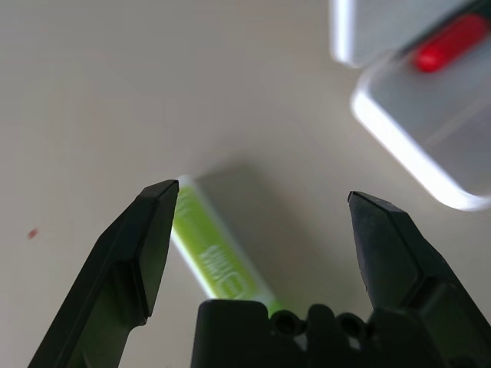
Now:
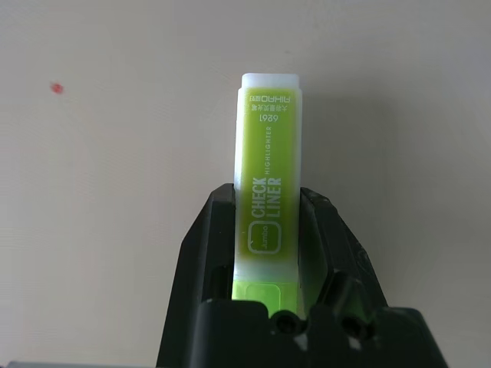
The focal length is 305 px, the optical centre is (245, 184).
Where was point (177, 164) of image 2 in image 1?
hidden
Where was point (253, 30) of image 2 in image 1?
[162, 141]
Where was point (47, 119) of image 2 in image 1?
[31, 261]
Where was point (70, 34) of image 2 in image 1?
[35, 193]
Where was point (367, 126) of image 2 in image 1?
[265, 178]
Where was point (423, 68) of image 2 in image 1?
[289, 122]
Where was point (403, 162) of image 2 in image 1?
[301, 194]
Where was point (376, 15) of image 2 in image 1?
[243, 100]
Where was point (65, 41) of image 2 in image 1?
[33, 199]
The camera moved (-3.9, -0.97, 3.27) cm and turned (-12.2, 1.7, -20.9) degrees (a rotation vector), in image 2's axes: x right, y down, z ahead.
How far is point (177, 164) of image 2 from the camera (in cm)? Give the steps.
Match in image 1: hidden, so can't triangulate
Depth by eye ≈ 13.4 cm
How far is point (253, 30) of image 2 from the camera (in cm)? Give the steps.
Match in image 1: (162, 141)
Lens distortion: small
Without the rotation = (162, 141) rotated by (12.2, -1.7, 20.9) degrees = (181, 41)
Parallax in x = 181 - 253 = -72 px
Pixels from centre = 181 - 245 = -64 px
Depth = (focal length × move right - pixels from centre × move ahead) / parallax = (305 × (-3.9) - (-64) × 3.27) / (-72) = (-1189.5 - (-209.28)) / (-72) = -980.22 / (-72) = 13.6 cm
